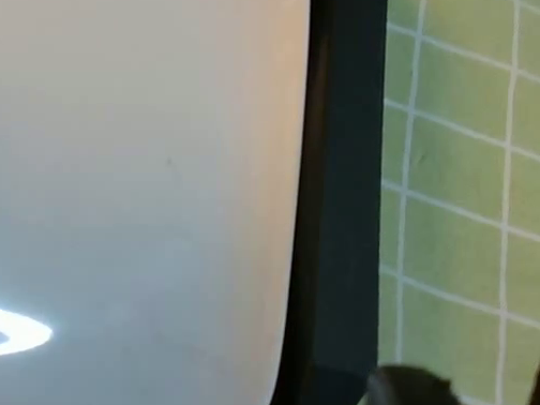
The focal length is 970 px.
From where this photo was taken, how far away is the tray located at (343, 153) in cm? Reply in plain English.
Approximately 36.8 centimeters.
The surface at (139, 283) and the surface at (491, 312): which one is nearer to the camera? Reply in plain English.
Looks like the surface at (139, 283).
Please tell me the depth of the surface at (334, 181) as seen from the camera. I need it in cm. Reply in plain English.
I'd say 36.2 centimeters.
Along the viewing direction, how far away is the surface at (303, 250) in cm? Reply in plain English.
The depth is 35.8 centimeters.
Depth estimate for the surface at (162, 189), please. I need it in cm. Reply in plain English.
I'd say 36.2 centimeters.
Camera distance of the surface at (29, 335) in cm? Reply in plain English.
Roughly 32.0 centimeters from the viewpoint.
